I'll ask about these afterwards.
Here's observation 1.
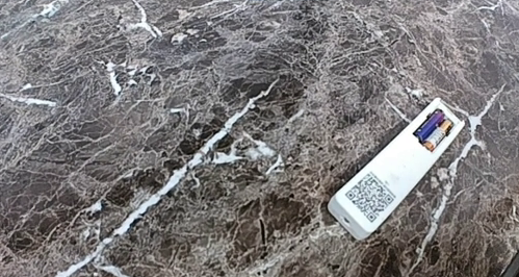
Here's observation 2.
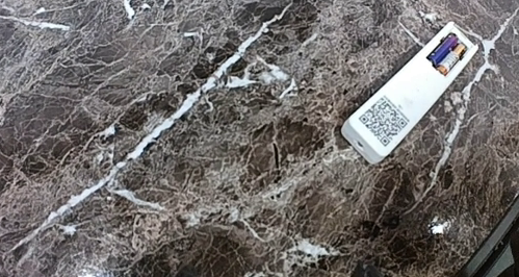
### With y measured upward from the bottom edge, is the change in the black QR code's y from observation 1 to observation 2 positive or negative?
Positive

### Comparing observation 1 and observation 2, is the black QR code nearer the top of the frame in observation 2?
Yes

